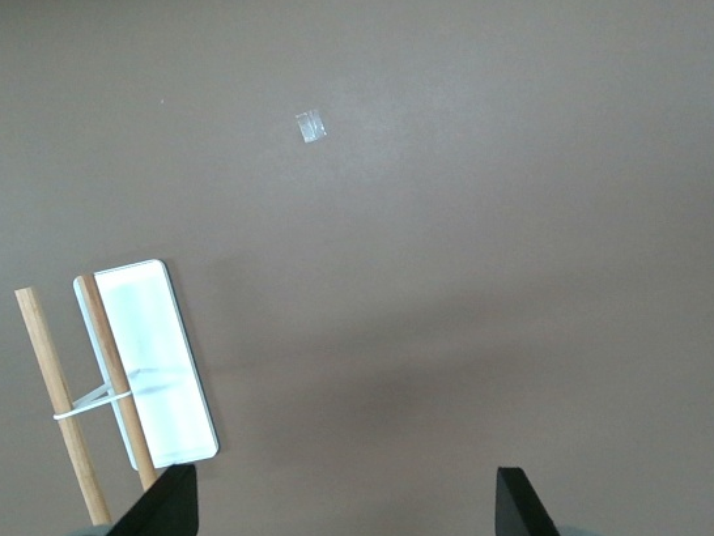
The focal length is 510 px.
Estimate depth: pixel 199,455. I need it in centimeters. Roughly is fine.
61 cm
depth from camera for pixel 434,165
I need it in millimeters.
549 mm
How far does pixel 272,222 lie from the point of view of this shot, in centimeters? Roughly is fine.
57 cm
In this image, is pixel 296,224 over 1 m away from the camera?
no
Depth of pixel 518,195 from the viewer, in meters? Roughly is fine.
0.55 m
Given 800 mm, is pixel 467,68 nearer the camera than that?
yes
